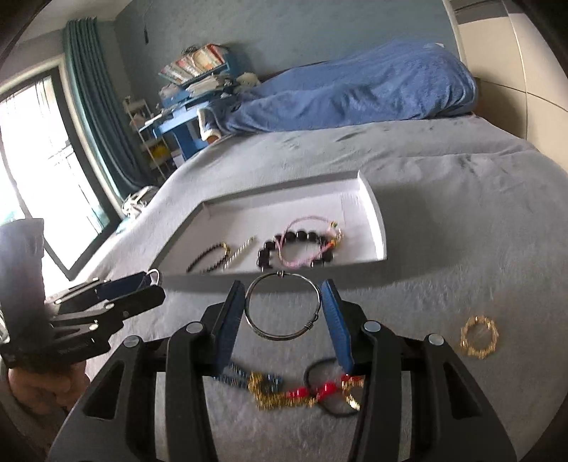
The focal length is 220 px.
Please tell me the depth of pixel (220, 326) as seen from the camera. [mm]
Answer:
75 mm, roughly.
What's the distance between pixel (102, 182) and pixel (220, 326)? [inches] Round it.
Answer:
About 89 in apart.
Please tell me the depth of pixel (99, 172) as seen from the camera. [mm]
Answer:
I'd say 1452 mm.
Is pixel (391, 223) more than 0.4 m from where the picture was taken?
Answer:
no
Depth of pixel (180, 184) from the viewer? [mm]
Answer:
The depth is 654 mm.
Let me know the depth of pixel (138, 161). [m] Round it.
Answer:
Maybe 1.74 m.
